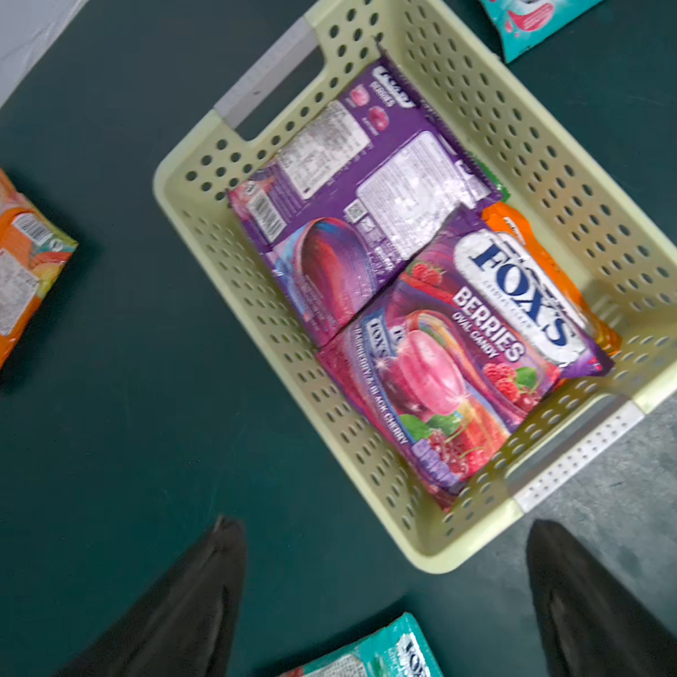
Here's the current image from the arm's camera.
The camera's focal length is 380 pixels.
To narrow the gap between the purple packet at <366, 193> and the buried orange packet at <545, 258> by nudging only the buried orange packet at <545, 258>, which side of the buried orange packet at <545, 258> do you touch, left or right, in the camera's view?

right

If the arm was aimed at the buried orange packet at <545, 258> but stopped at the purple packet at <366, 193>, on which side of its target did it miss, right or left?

left

